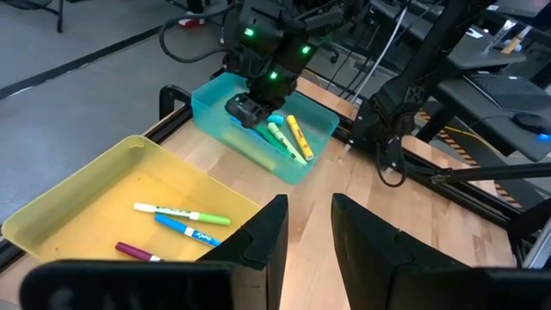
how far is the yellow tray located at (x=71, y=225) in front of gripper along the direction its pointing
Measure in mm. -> Approximately 205 mm.
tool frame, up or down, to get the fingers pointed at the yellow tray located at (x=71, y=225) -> Down.
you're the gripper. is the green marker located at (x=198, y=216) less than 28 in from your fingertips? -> Yes.
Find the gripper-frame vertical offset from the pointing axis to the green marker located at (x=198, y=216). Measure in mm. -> Down 166 mm.
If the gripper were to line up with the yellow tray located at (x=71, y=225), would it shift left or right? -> Left.
